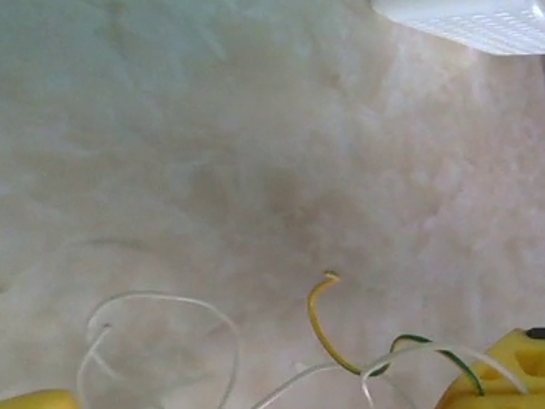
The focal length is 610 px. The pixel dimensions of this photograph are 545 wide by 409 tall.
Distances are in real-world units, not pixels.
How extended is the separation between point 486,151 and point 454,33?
0.374 ft

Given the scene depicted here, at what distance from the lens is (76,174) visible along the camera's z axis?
21.1 centimetres

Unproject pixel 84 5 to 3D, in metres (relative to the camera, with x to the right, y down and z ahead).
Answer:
(-0.066, -0.071, 0.224)

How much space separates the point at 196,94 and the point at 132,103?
0.106ft

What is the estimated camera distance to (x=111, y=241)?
0.709ft

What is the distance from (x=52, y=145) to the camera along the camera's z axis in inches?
8.11

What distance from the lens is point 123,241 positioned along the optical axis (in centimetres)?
22.0

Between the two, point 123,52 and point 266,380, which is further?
point 266,380

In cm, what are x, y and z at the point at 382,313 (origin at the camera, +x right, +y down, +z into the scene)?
(6.0, 5.9, 32.9)

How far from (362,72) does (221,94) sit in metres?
0.119

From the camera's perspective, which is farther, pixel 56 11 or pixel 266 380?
pixel 266 380

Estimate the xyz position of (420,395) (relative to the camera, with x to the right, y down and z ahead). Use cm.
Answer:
(8.4, 10.9, 34.2)

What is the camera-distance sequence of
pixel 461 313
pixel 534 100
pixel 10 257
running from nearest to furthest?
pixel 10 257 → pixel 461 313 → pixel 534 100

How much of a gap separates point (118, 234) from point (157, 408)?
62 mm

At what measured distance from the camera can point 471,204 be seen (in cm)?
43.4

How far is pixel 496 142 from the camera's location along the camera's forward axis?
49.0 centimetres

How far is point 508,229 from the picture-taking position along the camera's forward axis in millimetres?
477

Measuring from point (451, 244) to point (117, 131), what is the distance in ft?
0.831

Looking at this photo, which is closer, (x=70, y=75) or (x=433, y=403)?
(x=70, y=75)

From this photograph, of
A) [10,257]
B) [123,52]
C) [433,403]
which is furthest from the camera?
[433,403]

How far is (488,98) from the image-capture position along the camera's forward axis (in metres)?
0.489

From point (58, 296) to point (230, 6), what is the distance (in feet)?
0.493

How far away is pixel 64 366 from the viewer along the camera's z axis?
0.647ft
